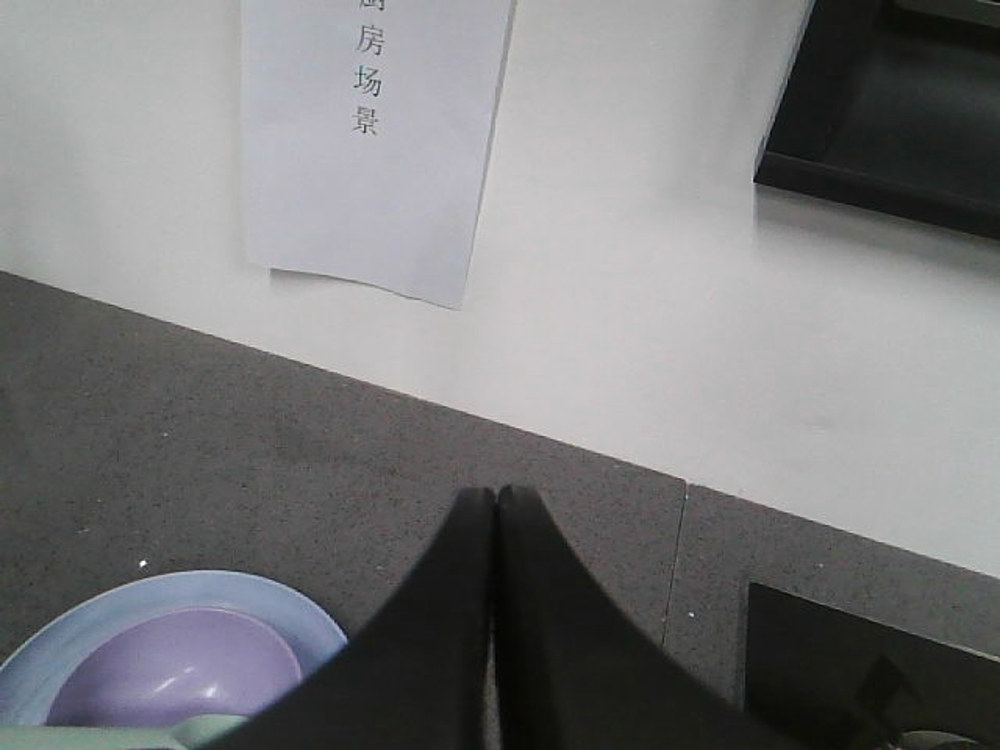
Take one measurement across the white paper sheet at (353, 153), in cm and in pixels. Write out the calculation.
Actual span ~ 21.2 cm
Endpoints: (244, 153), (486, 153)
Span in pixels = 486 - 244 = 242 px
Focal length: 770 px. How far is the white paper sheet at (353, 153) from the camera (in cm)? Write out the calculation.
Distance = focal length * actual span / span in pixels = 770 * 21.2 / 242 = 67.5 cm
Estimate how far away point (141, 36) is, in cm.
67.6
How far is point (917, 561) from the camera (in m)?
0.69
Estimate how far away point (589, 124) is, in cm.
59.8
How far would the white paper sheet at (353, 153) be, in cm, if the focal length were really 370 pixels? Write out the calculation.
Distance = focal length * actual span / span in pixels = 370 * 21.2 / 242 = 32.4 cm
